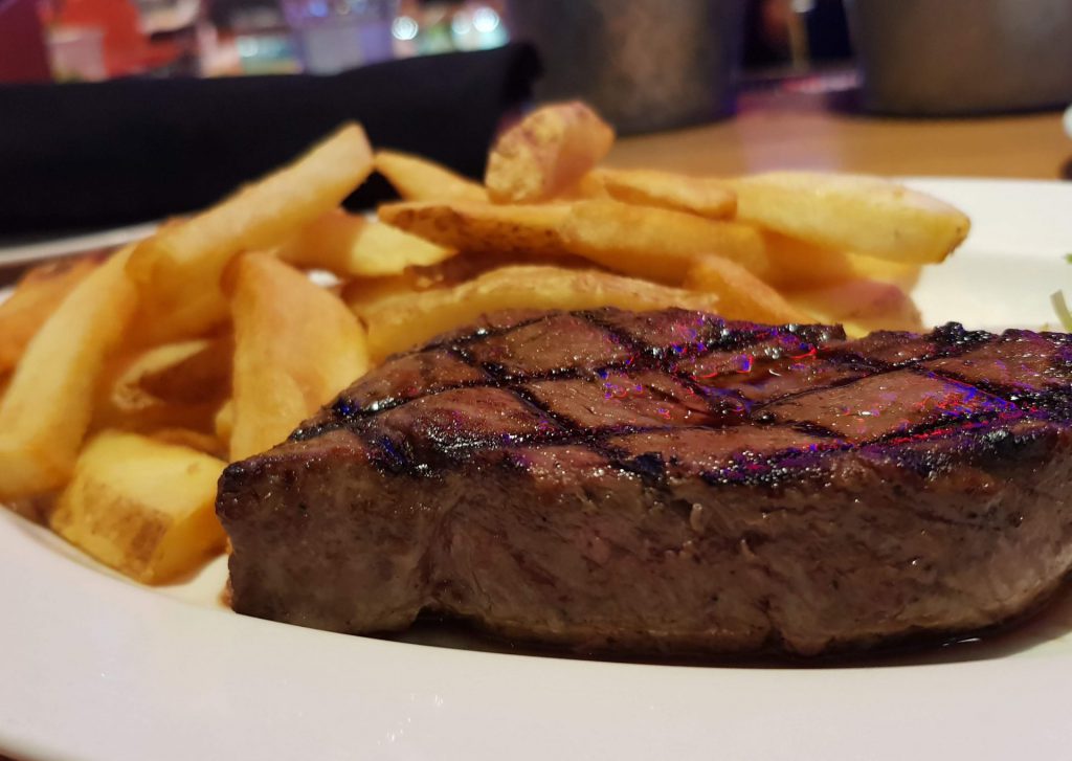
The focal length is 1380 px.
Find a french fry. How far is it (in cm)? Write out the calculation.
Position in the image: (585, 233)
Endpoints: (380, 215), (765, 253)
Span in the image = √((765 - 380)² + (253 - 215)²) = 387 px
Real span ≈ 8.0 cm
Distance from the camera = focal length × real span / span in the image = 1380 × 8.0 / 387 = 28.5 cm
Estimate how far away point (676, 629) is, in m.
0.221
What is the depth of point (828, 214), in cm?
28.1
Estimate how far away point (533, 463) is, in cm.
21.9
